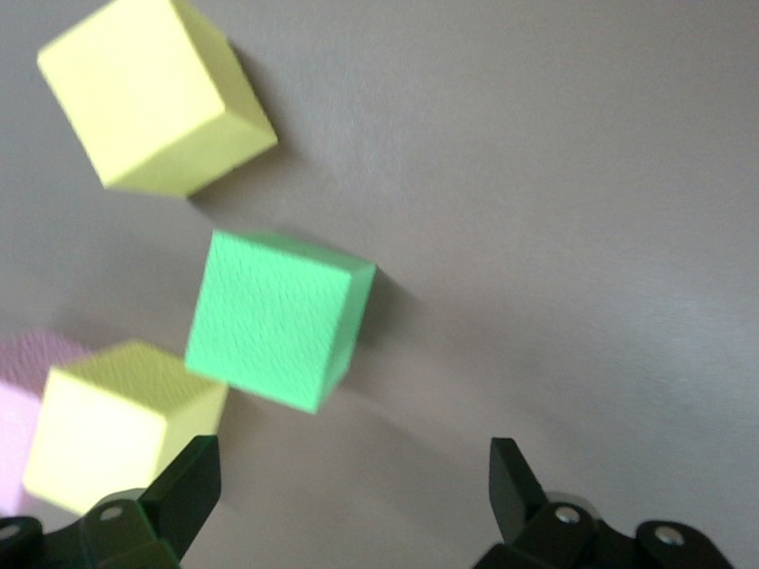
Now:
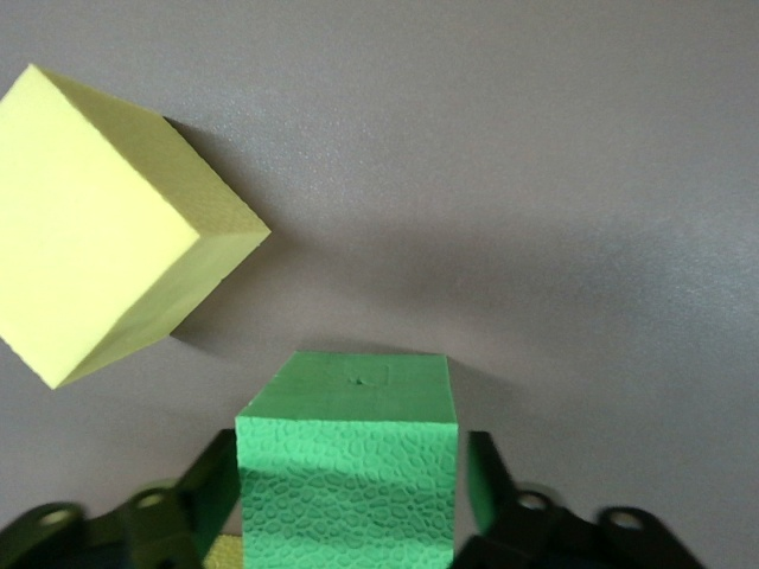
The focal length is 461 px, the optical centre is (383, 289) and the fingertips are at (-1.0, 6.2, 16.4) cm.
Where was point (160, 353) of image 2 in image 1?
[174, 208]
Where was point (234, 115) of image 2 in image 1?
[275, 51]
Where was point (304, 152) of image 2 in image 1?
[317, 90]
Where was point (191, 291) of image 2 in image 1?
[210, 157]
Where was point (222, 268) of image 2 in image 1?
[236, 152]
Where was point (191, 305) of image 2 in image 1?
[207, 174]
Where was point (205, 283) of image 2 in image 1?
[222, 159]
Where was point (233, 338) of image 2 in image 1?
[228, 210]
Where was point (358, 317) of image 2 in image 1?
[321, 218]
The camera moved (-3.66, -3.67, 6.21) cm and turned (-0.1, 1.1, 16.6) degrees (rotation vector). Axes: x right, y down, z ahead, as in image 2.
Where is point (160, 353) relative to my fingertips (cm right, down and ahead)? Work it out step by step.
Same point in image 1: (174, 208)
Lens distortion: small
With the camera's turn undone = (174, 208) rotated by (0.1, -1.1, -16.6) degrees = (149, 271)
Shift in y = 271 − 353 = -82 px
Pixels from centre = 271 − 289 = -18 px
Depth = (focal length × move down − pixels from centre × move ahead) ÷ shift = (461 × (-3.67) − (-18) × 6.21) ÷ (-82) = (-1691.87 − (-111.78)) ÷ (-82) = -1580.09 ÷ (-82) = 19.3 cm
Right of the camera = (x − centre x) × depth ÷ focal length = (160 − 383) × 19.3 ÷ 461 = -9.3 cm
Down from the camera = (y − centre y) × depth ÷ focal length = (353 − 289) × 19.3 ÷ 461 = 2.7 cm
Offset = (right, down, depth) − fingertips = (-9.3, 2.7, 19.3) − (-1.0, 6.2, 16.4) = (-8.3, -3.5, 2.9) cm
Is that point where the fingertips would close? no
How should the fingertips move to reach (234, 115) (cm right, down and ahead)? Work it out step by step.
Same point in image 1: (275, 51)
Lens distortion: small
With the camera's turn undone = (275, 51) rotated by (0.1, -1.1, -16.6) degrees = (201, 91)
Shift in x = 201 − 234 = -33 px
Pixels from centre = 201 − 383 = -182 px
Depth = (focal length × move right − pixels from centre × move ahead) ÷ shift = (461 × (-3.66) − (-182) × 6.21) ÷ (-33) = (-1687.26 − (-1130.22)) ÷ (-33) = -557.04 ÷ (-33) = 16.9 cm
Right of the camera = (x − centre x) × depth ÷ focal length = (234 − 383) × 16.9 ÷ 461 = -5.5 cm
Down from the camera = (y − centre y) × depth ÷ focal length = (115 − 289) × 16.9 ÷ 461 = -6.4 cm
Offset = (right, down, depth) − fingertips = (-5.5, -6.4, 16.9) − (-1.0, 6.2, 16.4) = (-4.5, -12.6, 0.5) cm
Is that point where the fingertips would close? no
